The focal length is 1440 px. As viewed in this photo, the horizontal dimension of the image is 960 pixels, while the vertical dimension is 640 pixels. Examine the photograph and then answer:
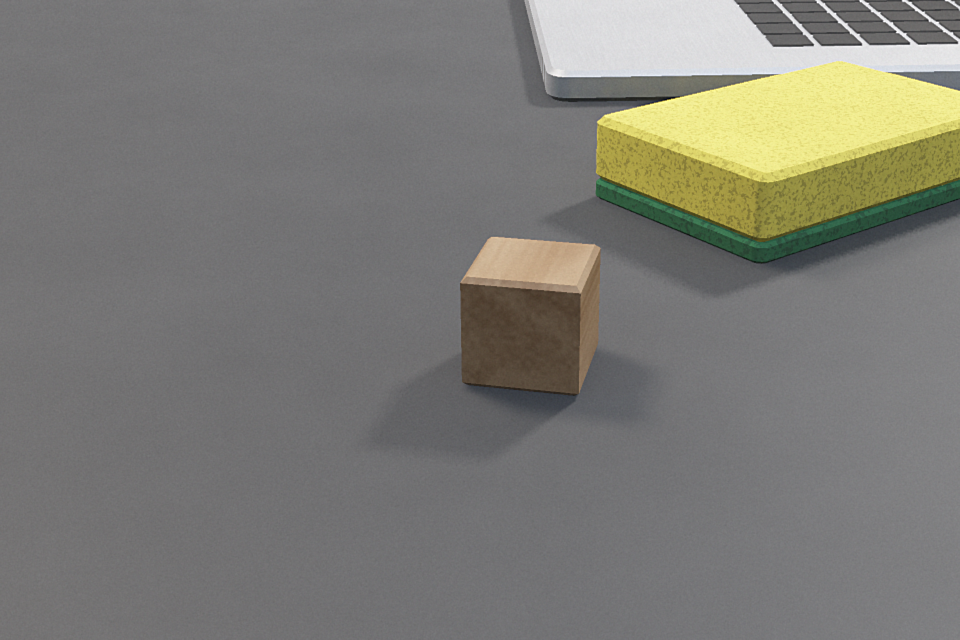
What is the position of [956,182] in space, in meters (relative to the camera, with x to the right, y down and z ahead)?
(0.145, -0.042, 0.438)

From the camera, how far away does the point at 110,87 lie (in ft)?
1.863

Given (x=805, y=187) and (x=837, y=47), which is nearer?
(x=805, y=187)

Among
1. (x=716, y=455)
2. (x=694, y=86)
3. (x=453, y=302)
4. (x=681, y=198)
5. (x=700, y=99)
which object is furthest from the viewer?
(x=694, y=86)

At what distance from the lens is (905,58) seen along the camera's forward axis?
1.800 feet

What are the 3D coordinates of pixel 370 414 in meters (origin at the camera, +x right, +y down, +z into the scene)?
(-0.024, 0.021, 0.320)

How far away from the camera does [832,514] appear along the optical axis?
281mm

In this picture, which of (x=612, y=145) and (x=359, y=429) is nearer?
(x=359, y=429)

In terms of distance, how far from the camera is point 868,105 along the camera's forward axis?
44.3cm

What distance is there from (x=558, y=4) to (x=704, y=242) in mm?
259

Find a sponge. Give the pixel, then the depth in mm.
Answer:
[785, 158], 398 mm

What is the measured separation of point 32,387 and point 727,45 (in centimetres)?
33.4

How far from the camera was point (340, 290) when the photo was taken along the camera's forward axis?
383 mm

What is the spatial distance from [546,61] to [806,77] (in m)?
0.117

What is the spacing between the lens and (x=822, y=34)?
58.0cm

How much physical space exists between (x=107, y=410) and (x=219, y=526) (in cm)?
5.8

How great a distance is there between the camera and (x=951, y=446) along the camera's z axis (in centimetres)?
30.5

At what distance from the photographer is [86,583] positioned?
0.263 metres
